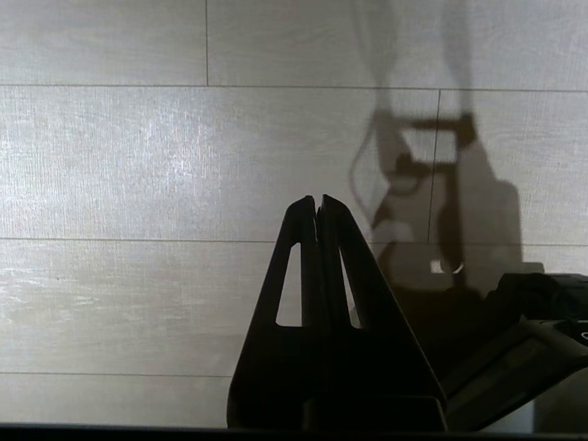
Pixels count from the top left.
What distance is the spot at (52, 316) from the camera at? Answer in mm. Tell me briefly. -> Around 544 mm.
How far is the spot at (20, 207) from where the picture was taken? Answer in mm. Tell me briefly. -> Somewhere near 517 mm.
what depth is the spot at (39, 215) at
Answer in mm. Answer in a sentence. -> The depth is 519 mm.
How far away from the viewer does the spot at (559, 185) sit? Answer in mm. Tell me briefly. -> 524 mm or so.
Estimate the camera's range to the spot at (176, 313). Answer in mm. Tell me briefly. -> 544 mm.
